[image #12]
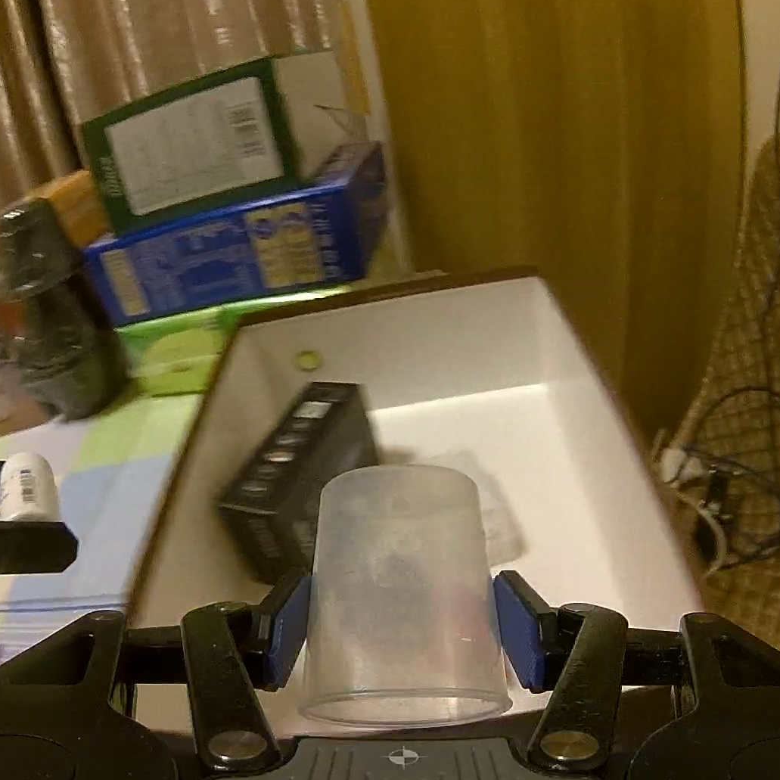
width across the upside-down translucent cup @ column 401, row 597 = 4.3 centimeters.
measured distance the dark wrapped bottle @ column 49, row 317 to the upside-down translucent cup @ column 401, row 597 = 56.8 centimeters.
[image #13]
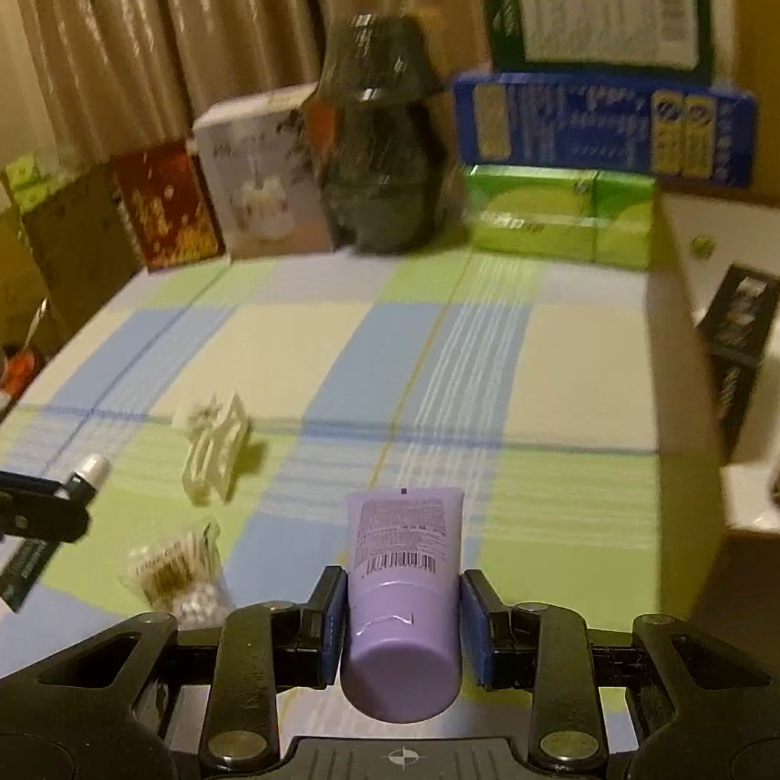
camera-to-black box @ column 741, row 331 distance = 28.1 centimeters.
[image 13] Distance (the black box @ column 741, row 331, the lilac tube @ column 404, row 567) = 26.5 centimeters.
